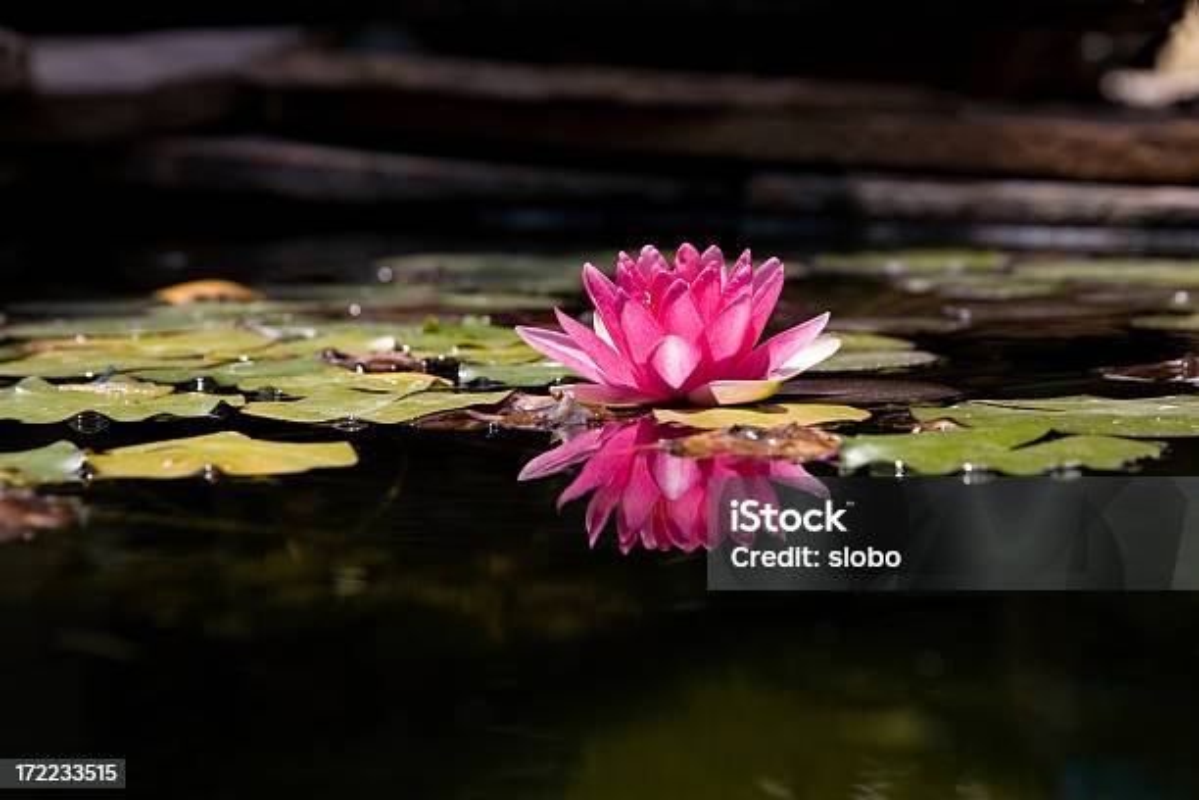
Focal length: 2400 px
Query: From end to end, how long is the pink water lily @ [682, 332]?
[A] 0.121 m
[B] 0.255 m
[C] 0.057 m
[D] 0.027 m
Result: A
Query: How far apart are the pink water lily @ [682, 332] and the water lily petal @ [561, 350] in real space, point to point?
[A] 0.061 m
[B] 0.120 m
Result: A
